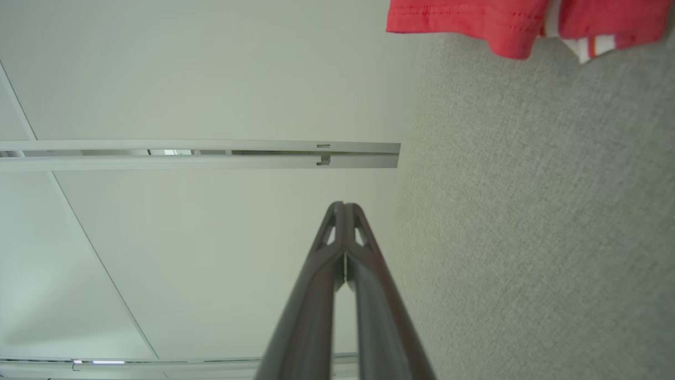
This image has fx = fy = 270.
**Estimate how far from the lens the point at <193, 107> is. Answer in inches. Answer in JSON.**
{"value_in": 20.6}

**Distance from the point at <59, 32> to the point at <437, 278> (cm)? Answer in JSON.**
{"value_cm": 72.2}

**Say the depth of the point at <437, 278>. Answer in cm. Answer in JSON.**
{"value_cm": 28.1}

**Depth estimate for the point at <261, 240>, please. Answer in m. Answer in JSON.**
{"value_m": 0.673}

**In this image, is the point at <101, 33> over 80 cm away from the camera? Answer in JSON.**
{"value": false}

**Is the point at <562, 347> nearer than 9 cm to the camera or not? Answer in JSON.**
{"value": false}

